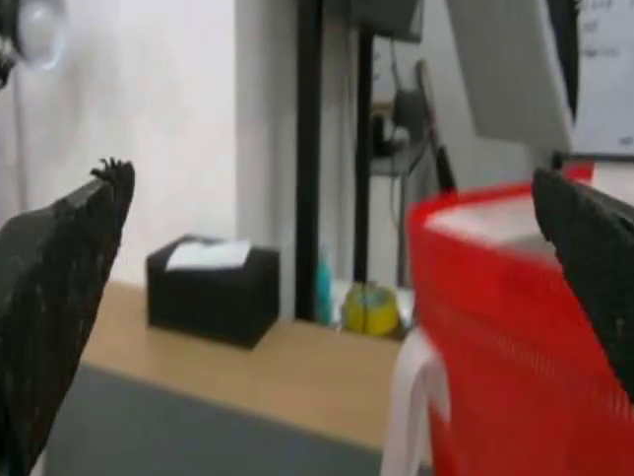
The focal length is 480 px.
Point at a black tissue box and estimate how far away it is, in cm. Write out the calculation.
Pixel: (226, 305)
Edge pixels: (147, 278), (278, 302)
Apparent size = √((278 − 147)² + (302 − 278)²) = 133 px
True size ≈ 22.6 cm
Distance from the camera = focal length × true size ÷ apparent size = 480 × 22.6 ÷ 133 = 81.6 cm
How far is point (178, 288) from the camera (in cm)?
80.2
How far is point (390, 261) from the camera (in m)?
2.035
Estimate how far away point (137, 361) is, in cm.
73.2
